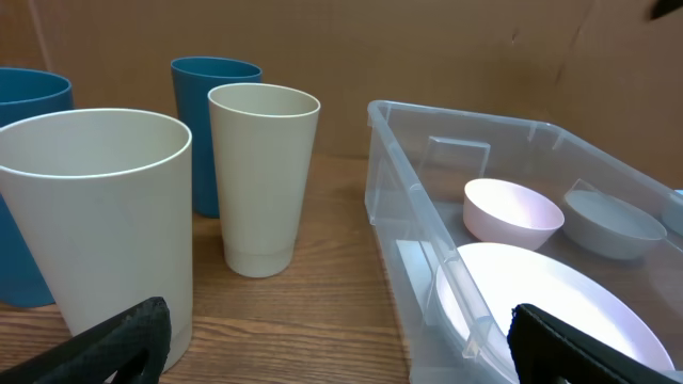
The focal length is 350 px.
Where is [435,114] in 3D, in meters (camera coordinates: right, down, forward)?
(0.123, -0.104, 0.458)

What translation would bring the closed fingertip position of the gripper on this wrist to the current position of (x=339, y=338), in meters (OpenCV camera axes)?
(-0.002, 0.088, 0.194)

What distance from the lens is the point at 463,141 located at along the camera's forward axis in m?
0.48

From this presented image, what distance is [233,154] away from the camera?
0.26 meters

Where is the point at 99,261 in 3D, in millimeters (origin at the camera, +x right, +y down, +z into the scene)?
(-118, 33, 167)

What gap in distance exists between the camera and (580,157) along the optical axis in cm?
43.2

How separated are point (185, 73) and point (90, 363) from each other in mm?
303

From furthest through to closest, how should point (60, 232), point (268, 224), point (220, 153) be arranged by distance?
point (268, 224) → point (220, 153) → point (60, 232)

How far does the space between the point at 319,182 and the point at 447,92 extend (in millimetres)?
264

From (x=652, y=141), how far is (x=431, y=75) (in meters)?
0.45

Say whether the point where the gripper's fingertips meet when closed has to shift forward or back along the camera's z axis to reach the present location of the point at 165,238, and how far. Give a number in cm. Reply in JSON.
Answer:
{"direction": "forward", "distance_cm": 8.9}

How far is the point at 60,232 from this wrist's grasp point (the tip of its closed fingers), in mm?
139

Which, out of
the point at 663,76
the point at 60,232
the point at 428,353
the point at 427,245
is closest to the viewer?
the point at 60,232

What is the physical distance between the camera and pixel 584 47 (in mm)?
545

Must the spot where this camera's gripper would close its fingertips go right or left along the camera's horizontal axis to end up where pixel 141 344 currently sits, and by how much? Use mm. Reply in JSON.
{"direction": "left", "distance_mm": 47}

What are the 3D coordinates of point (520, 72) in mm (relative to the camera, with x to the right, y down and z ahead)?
(290, -198, 562)

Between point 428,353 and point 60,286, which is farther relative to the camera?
point 428,353

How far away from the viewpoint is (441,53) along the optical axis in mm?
542

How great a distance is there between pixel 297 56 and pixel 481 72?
298 mm

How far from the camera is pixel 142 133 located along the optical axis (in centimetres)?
21.6

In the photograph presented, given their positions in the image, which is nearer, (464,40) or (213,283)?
(213,283)

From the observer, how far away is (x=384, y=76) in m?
0.56

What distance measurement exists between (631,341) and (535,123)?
29.4cm

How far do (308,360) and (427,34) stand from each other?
18.88 inches

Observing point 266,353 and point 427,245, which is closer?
point 427,245

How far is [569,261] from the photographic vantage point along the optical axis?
1.409ft

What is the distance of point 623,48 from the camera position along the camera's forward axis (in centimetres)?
54.8
